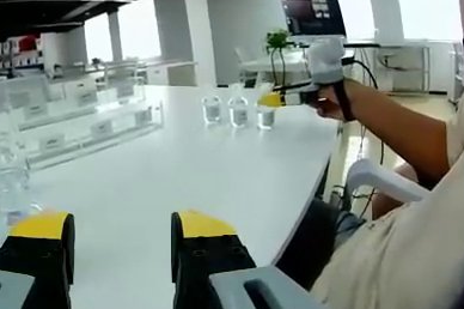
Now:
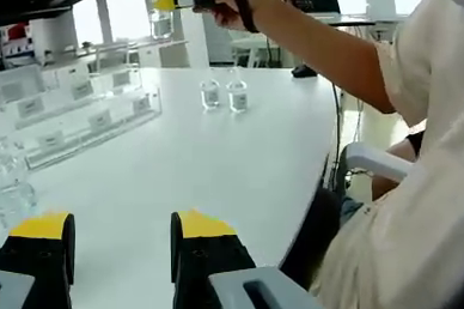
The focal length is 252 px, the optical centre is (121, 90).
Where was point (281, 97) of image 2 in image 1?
[282, 115]
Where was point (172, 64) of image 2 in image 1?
[179, 83]
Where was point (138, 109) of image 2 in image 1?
[140, 120]
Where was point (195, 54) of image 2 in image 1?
[203, 75]
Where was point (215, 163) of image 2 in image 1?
[211, 172]
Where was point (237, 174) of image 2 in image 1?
[231, 183]
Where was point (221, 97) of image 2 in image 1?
[222, 113]
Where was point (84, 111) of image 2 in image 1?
[87, 119]
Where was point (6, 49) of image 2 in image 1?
[16, 60]
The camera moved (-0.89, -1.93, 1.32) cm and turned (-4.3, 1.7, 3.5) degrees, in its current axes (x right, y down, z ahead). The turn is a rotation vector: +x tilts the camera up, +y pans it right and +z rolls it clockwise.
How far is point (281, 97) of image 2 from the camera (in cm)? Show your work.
Same point in image 1: (282, 115)
Lens distortion: too large to triangulate
Depth by eye ≈ 52.2 cm
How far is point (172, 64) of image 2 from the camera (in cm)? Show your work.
Same point in image 1: (179, 83)
Lens distortion: small
Without the rotation = (179, 83) rotated by (4.3, -1.7, -3.5) degrees = (170, 61)
Parallax in y = 61 − 64 = -3 px, too small to triangulate
Depth by eye ≈ 466.8 cm
